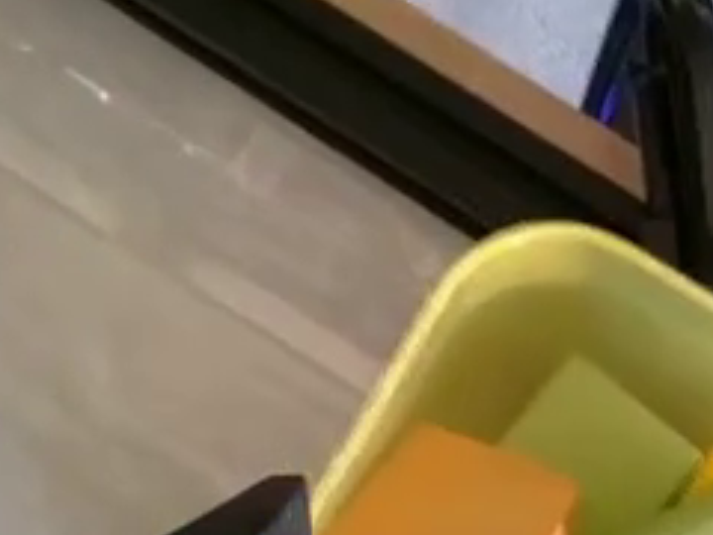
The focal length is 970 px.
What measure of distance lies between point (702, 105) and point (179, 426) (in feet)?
0.392

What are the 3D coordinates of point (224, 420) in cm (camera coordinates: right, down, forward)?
(-2.6, 3.1, 20.0)

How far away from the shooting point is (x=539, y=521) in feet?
0.443

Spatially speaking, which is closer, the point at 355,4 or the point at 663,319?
the point at 663,319

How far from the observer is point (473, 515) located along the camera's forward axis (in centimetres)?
13.7

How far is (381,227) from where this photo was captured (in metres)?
0.210

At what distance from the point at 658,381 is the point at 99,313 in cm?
11.6

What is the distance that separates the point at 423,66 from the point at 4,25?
94 millimetres

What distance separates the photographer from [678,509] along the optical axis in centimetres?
14.3

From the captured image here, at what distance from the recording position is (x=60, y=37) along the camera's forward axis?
0.744 ft

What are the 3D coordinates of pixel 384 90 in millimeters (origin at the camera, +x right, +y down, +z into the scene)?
(7, -36, 206)

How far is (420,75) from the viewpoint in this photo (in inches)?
7.97

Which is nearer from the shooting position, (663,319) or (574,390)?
(663,319)

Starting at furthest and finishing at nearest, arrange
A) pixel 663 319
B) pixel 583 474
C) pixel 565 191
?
pixel 565 191 → pixel 583 474 → pixel 663 319

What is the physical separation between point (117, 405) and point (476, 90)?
0.097 meters

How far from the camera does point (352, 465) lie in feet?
0.425

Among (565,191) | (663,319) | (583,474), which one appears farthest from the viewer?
(565,191)

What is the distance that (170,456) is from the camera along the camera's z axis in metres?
0.199

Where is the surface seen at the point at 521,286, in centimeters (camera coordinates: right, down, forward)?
(2.5, 0.3, 14.7)

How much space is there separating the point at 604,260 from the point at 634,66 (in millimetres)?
78

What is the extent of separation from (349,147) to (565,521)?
4.10 inches

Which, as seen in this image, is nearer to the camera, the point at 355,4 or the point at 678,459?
the point at 678,459

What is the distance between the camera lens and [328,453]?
19.7cm
